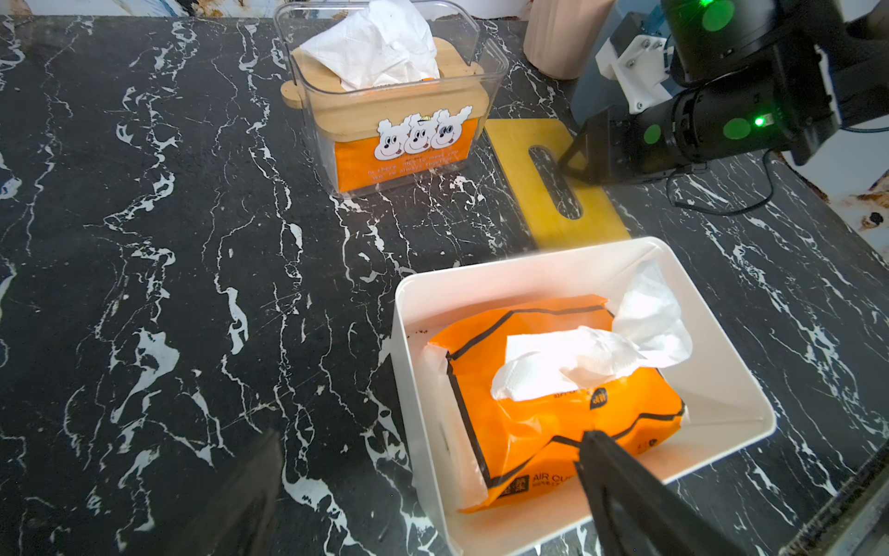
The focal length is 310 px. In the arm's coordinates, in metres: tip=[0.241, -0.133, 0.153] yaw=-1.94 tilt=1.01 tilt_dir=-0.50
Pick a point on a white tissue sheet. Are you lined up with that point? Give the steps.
White tissue sheet: at (378, 49)
Spot straight below the gripper: (392, 457)
Offset right in the picture: about -0.039 m
Offset up in the picture: about 0.267 m
Picture right, in the arm's axes = (cos(yaw), sin(yaw)) = (cos(-1.94), sin(-1.94)) = (-0.361, -0.933)
Picture up, in the arm's axes = (-sin(yaw), cos(yaw)) = (0.933, -0.361)
Move = offset right * picture right + offset up * picture up = -0.039 * (-0.361, -0.933) + 0.267 * (0.933, -0.361) = (0.263, -0.060) m
Target = tip + move = (0.241, -0.133) + (0.263, -0.060) = (0.504, -0.193) m
Distance to move = sqrt(0.263^2 + (-0.060)^2) = 0.270 m
Lined up (within 0.02 m)? 0.270 >= 0.02, so no
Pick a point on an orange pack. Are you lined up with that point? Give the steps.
Orange pack: at (526, 437)
Spot straight below the gripper: (392, 457)
Offset right in the picture: about 0.057 m
Offset up in the picture: about 0.006 m
Picture right, in the arm's axes = (cos(yaw), sin(yaw)) = (cos(-1.94), sin(-1.94)) = (-0.361, -0.933)
Picture up, in the arm's axes = (-sin(yaw), cos(yaw)) = (0.933, -0.361)
Move = offset right * picture right + offset up * picture up = 0.057 * (-0.361, -0.933) + 0.006 * (0.933, -0.361) = (-0.015, -0.055) m
Target = tip + move = (0.241, -0.133) + (-0.015, -0.055) = (0.226, -0.188) m
Distance to move = sqrt((-0.015)^2 + (-0.055)^2) = 0.057 m
Lined up (within 0.02 m)? 0.057 >= 0.02, so no
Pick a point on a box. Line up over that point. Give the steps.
Box: at (387, 134)
Spot straight below the gripper: (392, 457)
Offset right in the picture: about -0.025 m
Offset up in the picture: about 0.221 m
Picture right, in the arm's axes = (cos(yaw), sin(yaw)) = (cos(-1.94), sin(-1.94)) = (-0.361, -0.933)
Picture up, in the arm's axes = (-sin(yaw), cos(yaw)) = (0.933, -0.361)
Move = offset right * picture right + offset up * picture up = -0.025 * (-0.361, -0.933) + 0.221 * (0.933, -0.361) = (0.215, -0.056) m
Target = tip + move = (0.241, -0.133) + (0.215, -0.056) = (0.456, -0.189) m
Distance to move = sqrt(0.215^2 + (-0.056)^2) = 0.222 m
Lined up to begin with (within 0.02 m)? 0.222 >= 0.02, so no
